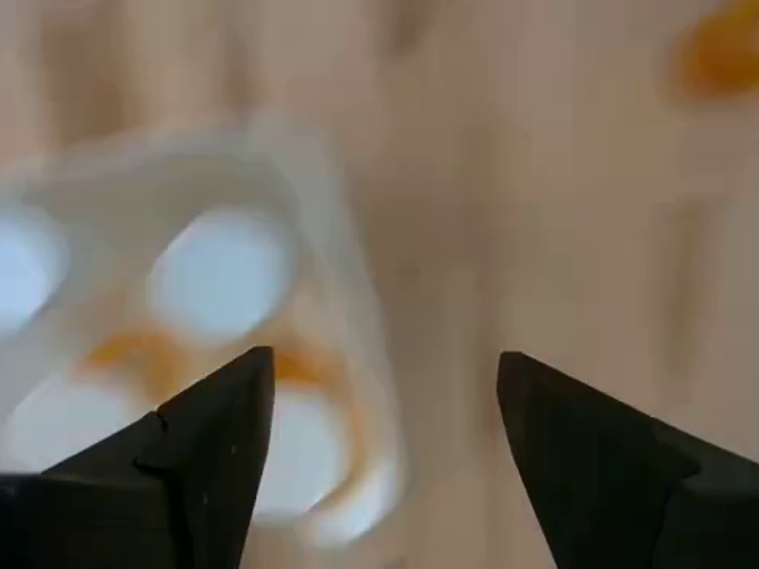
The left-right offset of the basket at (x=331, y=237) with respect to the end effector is 2 cm to the left.
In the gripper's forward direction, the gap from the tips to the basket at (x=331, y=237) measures 12 cm.
